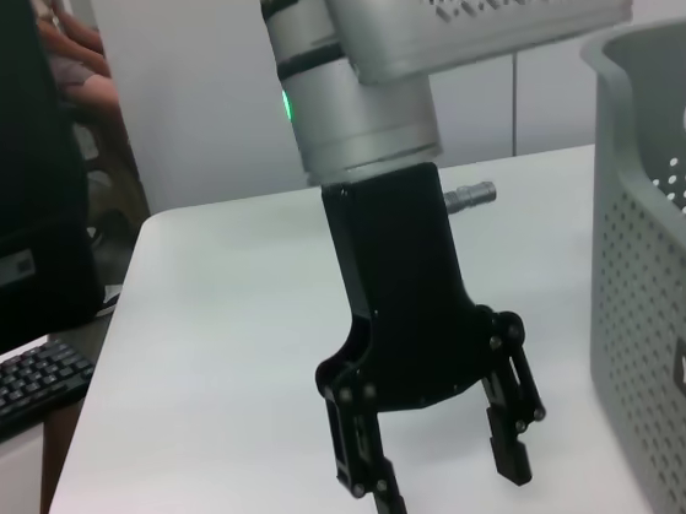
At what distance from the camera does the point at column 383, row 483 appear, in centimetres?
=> approximately 29.8 centimetres
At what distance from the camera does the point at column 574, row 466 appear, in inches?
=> approximately 14.8 inches
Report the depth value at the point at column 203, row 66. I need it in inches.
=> approximately 28.2 inches
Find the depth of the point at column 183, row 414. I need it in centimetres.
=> approximately 45.4 centimetres
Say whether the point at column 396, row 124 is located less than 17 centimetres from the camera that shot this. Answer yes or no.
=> no
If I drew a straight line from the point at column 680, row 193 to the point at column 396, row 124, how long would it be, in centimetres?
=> approximately 22.9 centimetres
